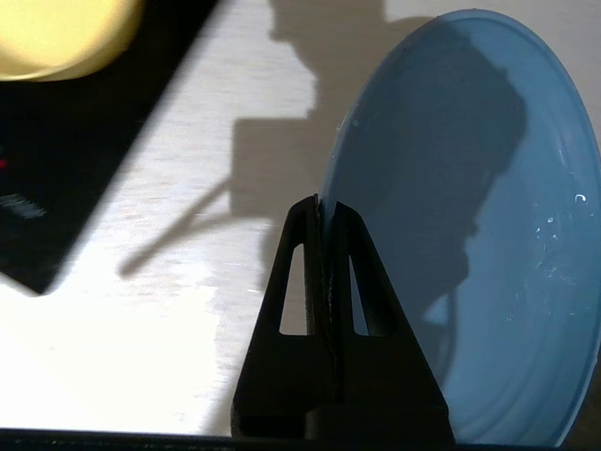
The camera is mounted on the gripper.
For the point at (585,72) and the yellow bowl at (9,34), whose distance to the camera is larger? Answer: the point at (585,72)
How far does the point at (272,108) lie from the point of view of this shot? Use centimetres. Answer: approximately 25.9 cm
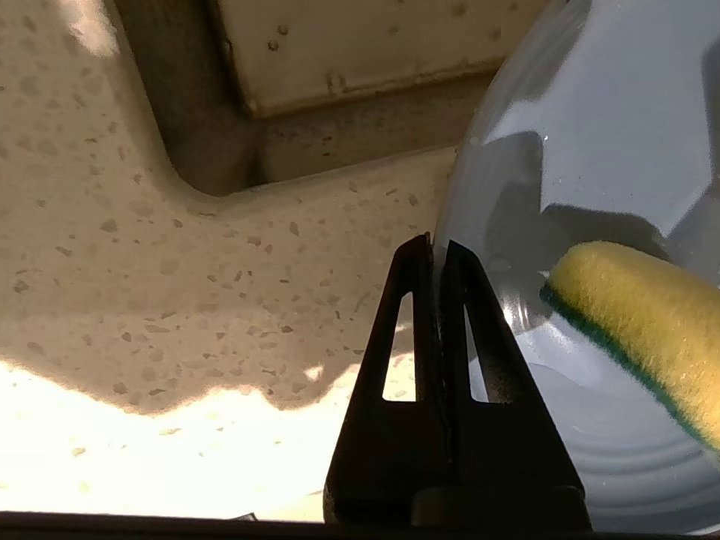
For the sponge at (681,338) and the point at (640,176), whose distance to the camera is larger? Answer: the point at (640,176)
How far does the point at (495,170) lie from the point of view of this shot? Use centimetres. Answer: approximately 12.3 cm
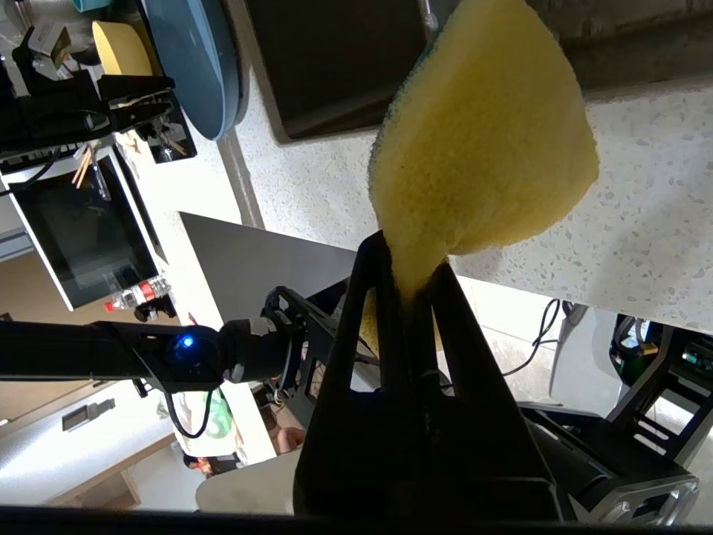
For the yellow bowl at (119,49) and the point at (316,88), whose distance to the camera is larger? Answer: the yellow bowl at (119,49)
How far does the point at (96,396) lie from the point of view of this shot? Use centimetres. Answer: approximately 294.8 cm
